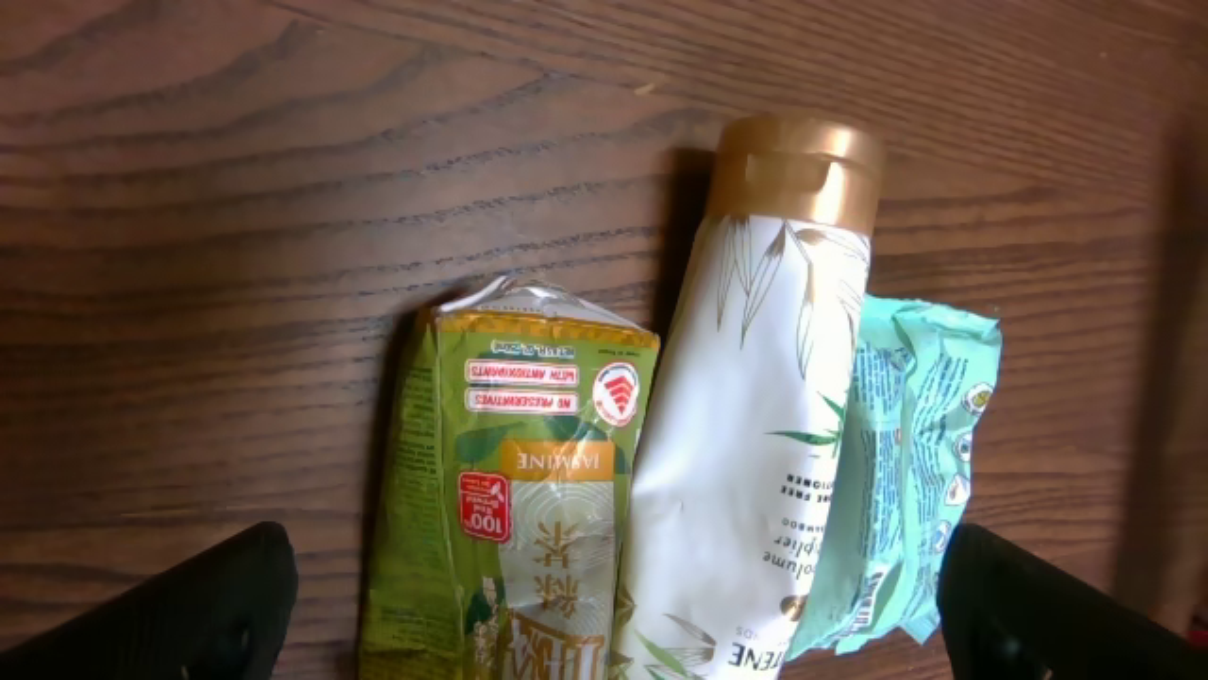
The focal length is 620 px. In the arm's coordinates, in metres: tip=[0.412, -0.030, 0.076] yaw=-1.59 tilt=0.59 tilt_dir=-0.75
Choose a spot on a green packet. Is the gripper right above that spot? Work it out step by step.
Green packet: at (525, 361)
Where the gripper would land: (526, 493)
Gap right in the picture ≈ -0.001 m
Gap up in the picture ≈ 0.028 m
Picture right, in the arm's axes = (cos(yaw), sin(yaw)) = (cos(-1.59), sin(-1.59)) = (-0.019, -1.000)
Picture up, in the arm's axes = (-sin(yaw), cos(yaw)) = (1.000, -0.019)
Move = gap right × picture right + gap up × picture up = -0.001 × (-0.019, -1.000) + 0.028 × (1.000, -0.019) = (0.028, 0.000) m
Target = tip + move = (0.412, -0.030) + (0.028, 0.000) = (0.440, -0.030) m
Distance to move = √(0.028² + 0.000²) = 0.028 m
Lined up (within 0.02 m)? 0.028 ≥ 0.02, so no
